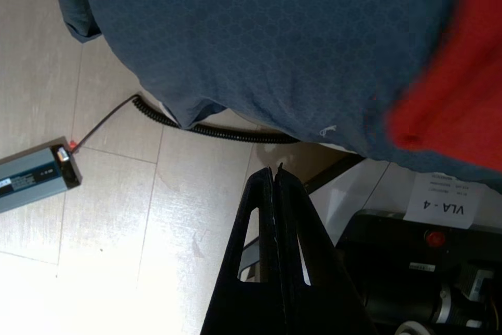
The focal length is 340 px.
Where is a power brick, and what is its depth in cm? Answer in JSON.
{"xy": [22, 179], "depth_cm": 75.8}
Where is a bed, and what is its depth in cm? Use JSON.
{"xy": [274, 63], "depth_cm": 20.1}
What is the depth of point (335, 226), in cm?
51.2
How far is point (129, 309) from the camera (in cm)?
87.1
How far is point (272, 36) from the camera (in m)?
0.189
